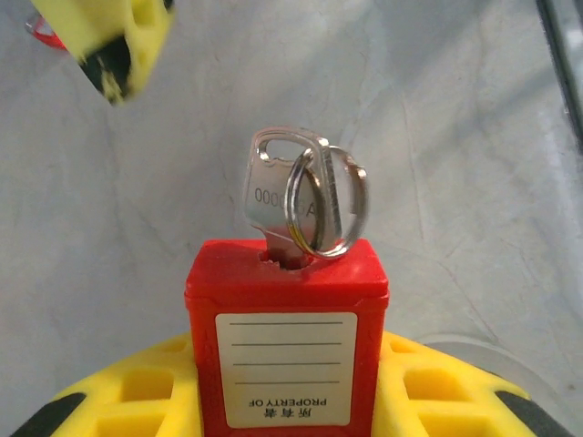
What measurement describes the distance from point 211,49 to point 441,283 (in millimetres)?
284

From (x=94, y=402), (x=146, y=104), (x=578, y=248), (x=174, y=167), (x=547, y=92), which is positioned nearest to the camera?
(x=94, y=402)

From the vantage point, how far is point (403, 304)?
9.06 inches

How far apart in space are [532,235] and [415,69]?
0.447 feet

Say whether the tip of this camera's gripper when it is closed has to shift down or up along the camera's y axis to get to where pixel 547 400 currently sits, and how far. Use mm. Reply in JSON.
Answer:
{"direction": "down", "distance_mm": 45}

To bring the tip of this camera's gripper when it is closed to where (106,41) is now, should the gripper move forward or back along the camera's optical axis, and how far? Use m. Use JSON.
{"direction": "forward", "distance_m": 0.025}

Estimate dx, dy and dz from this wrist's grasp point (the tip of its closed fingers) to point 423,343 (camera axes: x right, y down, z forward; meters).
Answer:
(0.084, 0.042, 0.128)

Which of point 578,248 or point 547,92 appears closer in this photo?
point 578,248

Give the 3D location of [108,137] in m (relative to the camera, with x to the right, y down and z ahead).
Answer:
(-0.184, -0.086, 0.368)

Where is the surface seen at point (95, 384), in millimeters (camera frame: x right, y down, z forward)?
(-35, 30, 65)

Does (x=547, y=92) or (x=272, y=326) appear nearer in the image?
(x=272, y=326)

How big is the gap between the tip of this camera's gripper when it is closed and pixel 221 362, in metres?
0.027

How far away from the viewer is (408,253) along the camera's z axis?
234 millimetres

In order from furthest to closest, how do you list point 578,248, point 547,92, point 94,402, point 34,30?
point 34,30, point 547,92, point 578,248, point 94,402

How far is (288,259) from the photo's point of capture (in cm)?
7.0

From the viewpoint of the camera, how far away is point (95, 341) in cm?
32.5

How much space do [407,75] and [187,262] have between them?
0.226 m

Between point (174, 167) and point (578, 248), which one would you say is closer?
point (578, 248)

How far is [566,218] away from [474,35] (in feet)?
0.446

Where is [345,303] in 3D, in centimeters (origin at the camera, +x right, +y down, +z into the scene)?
(1.1, 1.5, 6.5)

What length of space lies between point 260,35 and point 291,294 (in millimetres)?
308

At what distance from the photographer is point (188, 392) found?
6.3 cm

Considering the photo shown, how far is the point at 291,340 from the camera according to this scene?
0.223ft

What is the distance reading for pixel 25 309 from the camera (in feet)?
1.212

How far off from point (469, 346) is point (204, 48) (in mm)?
326

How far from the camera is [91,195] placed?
1.189 feet

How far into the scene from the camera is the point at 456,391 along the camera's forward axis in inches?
2.53
